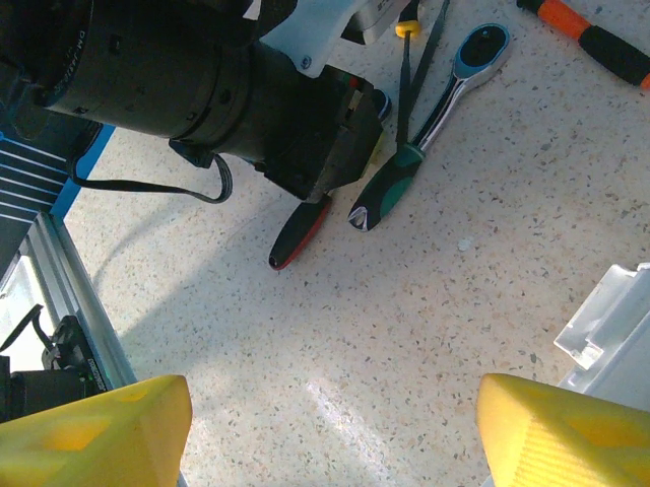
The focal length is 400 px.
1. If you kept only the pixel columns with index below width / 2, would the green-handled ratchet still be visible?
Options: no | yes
no
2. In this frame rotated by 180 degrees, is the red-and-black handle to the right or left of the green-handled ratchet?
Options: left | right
right
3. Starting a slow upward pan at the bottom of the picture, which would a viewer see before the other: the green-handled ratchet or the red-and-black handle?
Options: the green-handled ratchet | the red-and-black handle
the red-and-black handle
